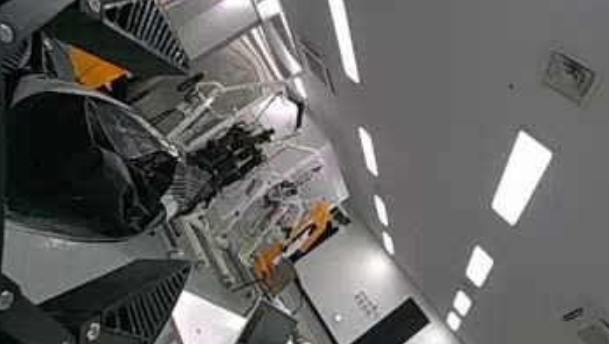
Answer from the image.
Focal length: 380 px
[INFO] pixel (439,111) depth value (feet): 11
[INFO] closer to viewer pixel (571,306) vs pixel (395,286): pixel (571,306)
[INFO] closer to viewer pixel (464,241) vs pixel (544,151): pixel (544,151)
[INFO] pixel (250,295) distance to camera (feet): 16
